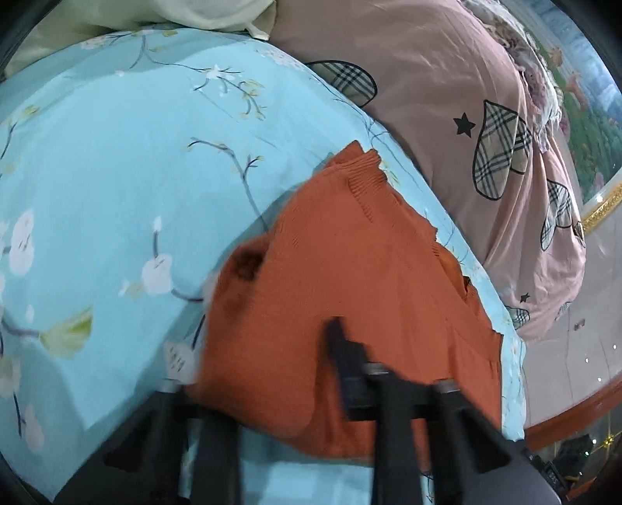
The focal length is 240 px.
what is distance between point 470,337 and point 327,410
(in meters) Return JSON.
Answer:
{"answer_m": 0.30}
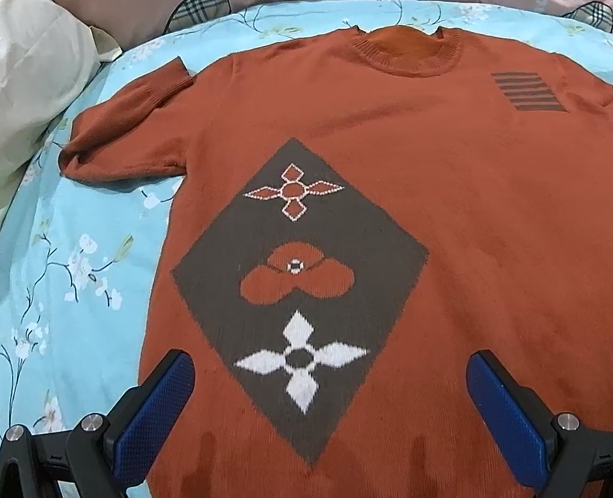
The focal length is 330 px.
what is distance between point 231,435 and point 156,326
(in meters) Return JSON.
Answer:
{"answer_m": 0.09}
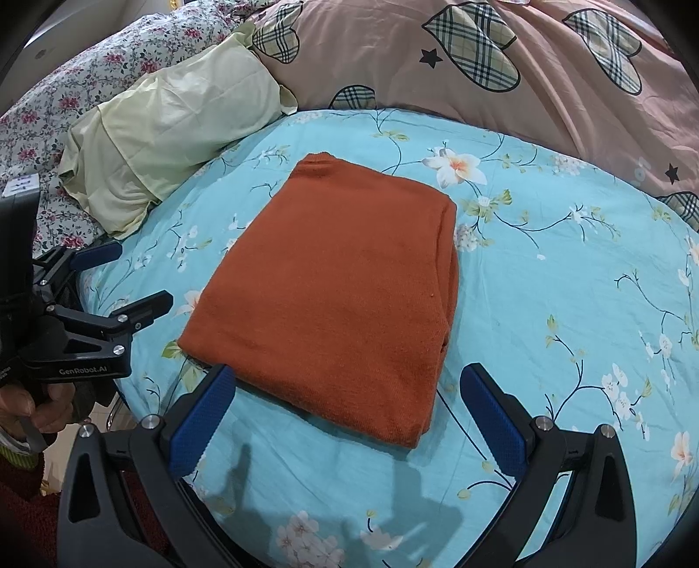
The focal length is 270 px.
what is distance between point 204,367 and point 177,113
(in meters) Return JSON.
Answer:
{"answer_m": 0.52}
